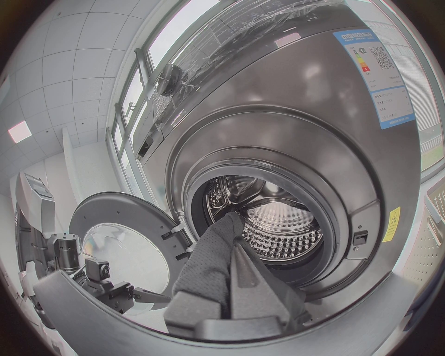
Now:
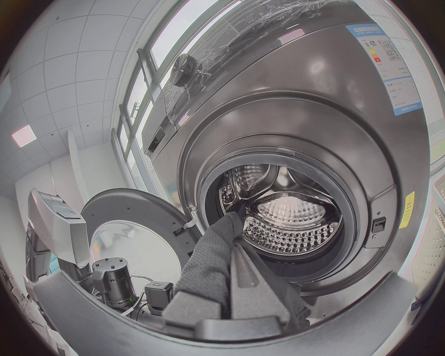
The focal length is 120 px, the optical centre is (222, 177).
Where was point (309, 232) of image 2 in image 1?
[297, 237]
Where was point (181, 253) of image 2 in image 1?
[169, 256]
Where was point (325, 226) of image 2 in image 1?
[313, 232]
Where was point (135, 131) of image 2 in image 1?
[130, 131]
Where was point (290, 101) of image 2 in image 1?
[269, 115]
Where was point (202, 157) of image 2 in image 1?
[188, 165]
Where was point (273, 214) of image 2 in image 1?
[262, 218]
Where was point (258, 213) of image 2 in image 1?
[248, 218]
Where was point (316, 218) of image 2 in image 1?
[304, 223]
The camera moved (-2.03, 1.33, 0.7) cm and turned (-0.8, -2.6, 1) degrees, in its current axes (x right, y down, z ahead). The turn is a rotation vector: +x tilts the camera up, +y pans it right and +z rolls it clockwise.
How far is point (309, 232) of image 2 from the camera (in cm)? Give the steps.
Match in image 1: (297, 237)
Lens distortion: too large to triangulate
Depth by eye ≈ 39.0 cm
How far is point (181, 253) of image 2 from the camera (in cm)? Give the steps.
Match in image 1: (169, 256)
Lens distortion: too large to triangulate
Depth by eye ≈ 29.3 cm
